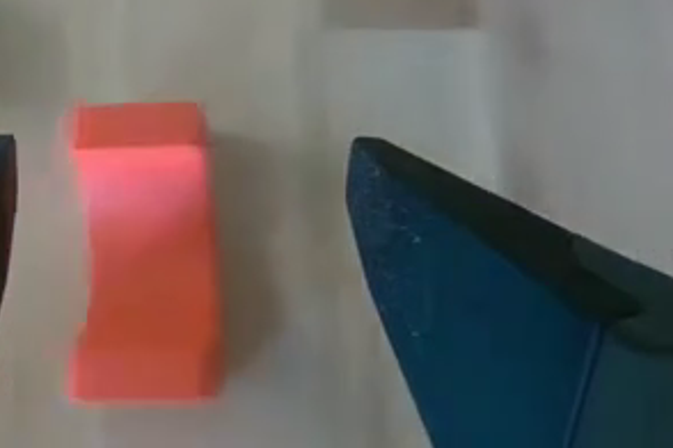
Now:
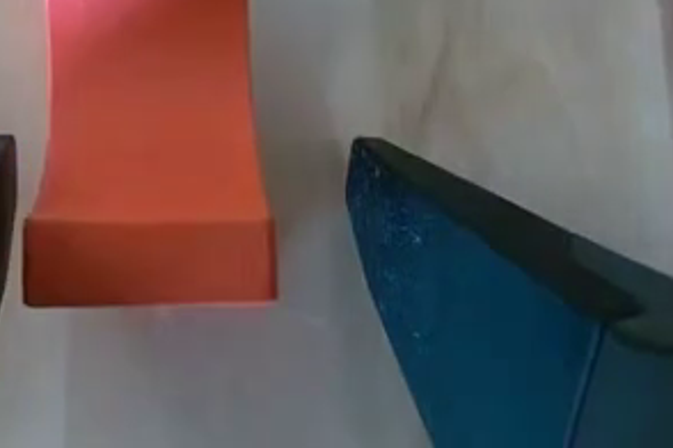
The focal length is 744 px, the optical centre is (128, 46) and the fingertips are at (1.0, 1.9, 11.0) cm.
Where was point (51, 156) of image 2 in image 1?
[91, 314]
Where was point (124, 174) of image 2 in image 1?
[130, 323]
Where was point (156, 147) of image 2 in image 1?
[150, 306]
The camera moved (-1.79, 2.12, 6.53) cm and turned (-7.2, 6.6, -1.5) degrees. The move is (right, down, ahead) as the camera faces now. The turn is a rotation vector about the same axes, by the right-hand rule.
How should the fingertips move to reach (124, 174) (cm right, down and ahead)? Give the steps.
Same point in image 1: (130, 323)
Lens distortion: small
Corrected for the turn = (130, 323) rotated by (7.2, -6.6, 1.5) degrees = (40, 221)
Disparity in x = 40 - 124 = -84 px
Pixels from centre = 40 - 128 = -88 px
Depth = (focal length · move right - pixels from centre · move ahead) / disparity = (744 · (-1.79) - (-88) · 6.53) / (-84) = (-1331.76 - (-574.64)) / (-84) = -757.12 / (-84) = 9.0 cm
Right of the camera = (x - centre x) · depth / focal length = (124 - 128) · 9.0 / 744 = 0.0 cm
Down from the camera = (y - centre y) · depth / focal length = (174 - 46) · 9.0 / 744 = 1.5 cm
Offset = (right, down, depth) - fingertips = (0.0, 1.5, 9.0) - (1.0, 1.9, 11.0) = (-1.0, -0.4, -2.0) cm
Between the fingers? yes
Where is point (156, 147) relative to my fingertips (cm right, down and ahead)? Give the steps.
Same point in image 1: (150, 306)
Lens distortion: small
Corrected for the turn = (150, 306) rotated by (7.2, -6.6, 1.5) degrees = (59, 205)
Disparity in x = 59 - 156 = -97 px
Pixels from centre = 59 - 128 = -69 px
Depth = (focal length · move right - pixels from centre · move ahead) / disparity = (744 · (-1.79) - (-69) · 6.53) / (-97) = (-1331.76 - (-450.57)) / (-97) = -881.19 / (-97) = 9.1 cm
Right of the camera = (x - centre x) · depth / focal length = (156 - 128) · 9.1 / 744 = 0.3 cm
Down from the camera = (y - centre y) · depth / focal length = (147 - 46) · 9.1 / 744 = 1.2 cm
Offset = (right, down, depth) - fingertips = (0.3, 1.2, 9.1) - (1.0, 1.9, 11.0) = (-0.7, -0.7, -1.9) cm
Between the fingers? maybe
